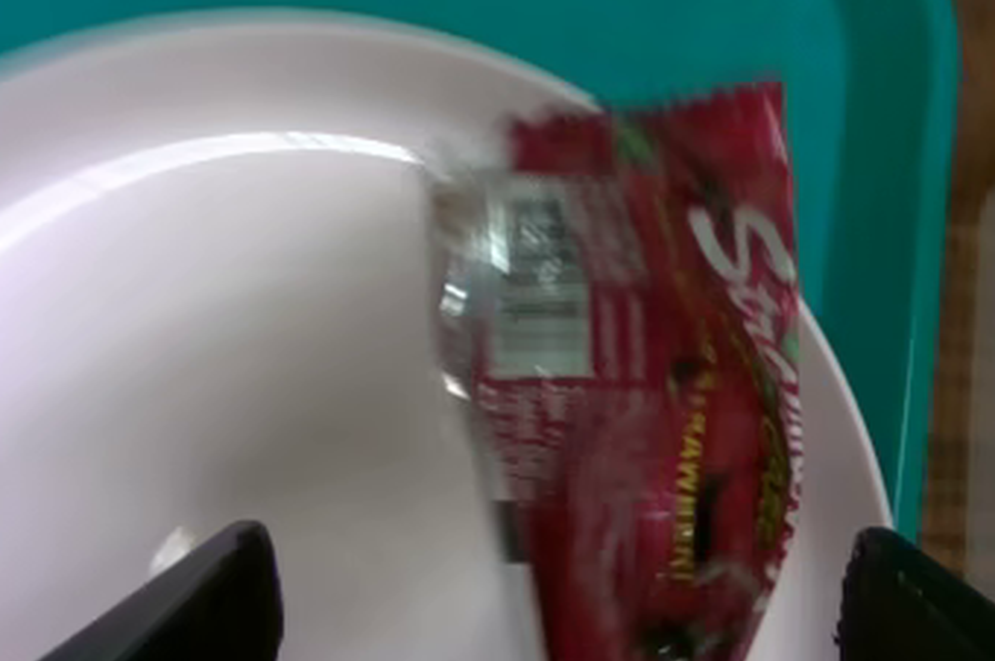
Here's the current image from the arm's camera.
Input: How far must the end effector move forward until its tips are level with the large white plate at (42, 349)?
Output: Close to 5.6cm.
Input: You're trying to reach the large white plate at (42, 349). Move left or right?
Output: I'm going with left.
